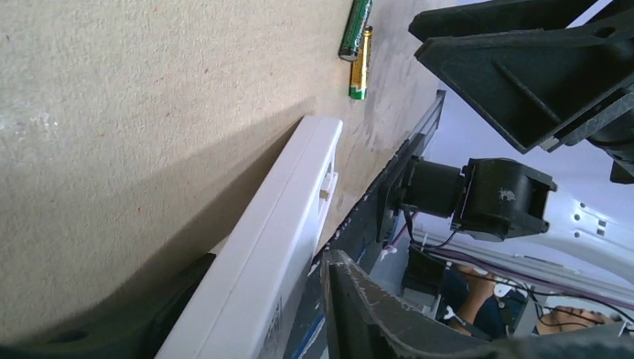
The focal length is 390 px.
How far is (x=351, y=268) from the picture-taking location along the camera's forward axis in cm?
12.3

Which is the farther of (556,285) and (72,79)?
(556,285)

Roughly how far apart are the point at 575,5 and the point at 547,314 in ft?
2.451

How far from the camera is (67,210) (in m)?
0.085

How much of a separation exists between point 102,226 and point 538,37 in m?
0.211

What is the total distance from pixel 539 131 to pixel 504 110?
0.023 m

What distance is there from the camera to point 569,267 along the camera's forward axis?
73.8 centimetres

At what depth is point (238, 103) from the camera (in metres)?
0.138

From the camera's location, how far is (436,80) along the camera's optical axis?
638 millimetres

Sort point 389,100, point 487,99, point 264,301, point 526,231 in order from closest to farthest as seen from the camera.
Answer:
point 264,301 → point 487,99 → point 389,100 → point 526,231

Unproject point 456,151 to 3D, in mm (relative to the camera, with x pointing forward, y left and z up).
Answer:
(763, -265, 53)

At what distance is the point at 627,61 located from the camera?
199mm

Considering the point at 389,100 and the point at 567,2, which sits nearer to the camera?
the point at 567,2

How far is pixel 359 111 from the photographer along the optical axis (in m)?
0.278

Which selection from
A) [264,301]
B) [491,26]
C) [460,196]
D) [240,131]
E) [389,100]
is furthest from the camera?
[460,196]

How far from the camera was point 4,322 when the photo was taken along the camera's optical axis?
7.7 cm

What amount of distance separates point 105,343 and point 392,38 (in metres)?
0.303

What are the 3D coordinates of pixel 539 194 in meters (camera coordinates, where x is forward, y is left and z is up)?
(0.424, -0.234, -0.016)

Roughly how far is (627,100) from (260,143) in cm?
19.0

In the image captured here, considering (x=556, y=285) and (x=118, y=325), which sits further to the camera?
(x=556, y=285)

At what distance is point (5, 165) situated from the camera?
7.0cm

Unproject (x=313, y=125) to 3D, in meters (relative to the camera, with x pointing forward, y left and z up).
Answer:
(0.182, 0.002, 0.025)
